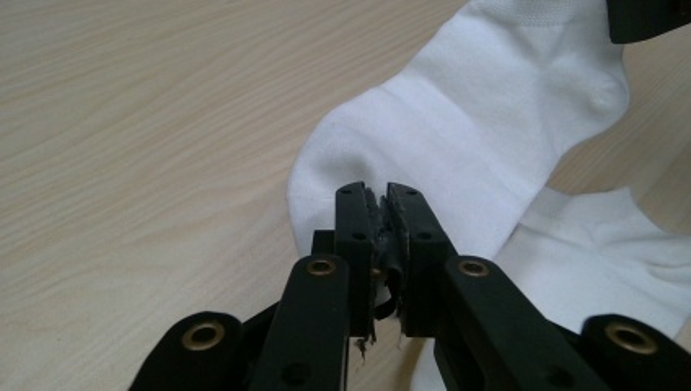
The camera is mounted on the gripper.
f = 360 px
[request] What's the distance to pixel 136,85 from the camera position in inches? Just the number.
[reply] 9.3
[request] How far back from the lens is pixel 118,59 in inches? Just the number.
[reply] 9.8
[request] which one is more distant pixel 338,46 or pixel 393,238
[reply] pixel 338,46
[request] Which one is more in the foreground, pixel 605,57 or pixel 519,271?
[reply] pixel 605,57
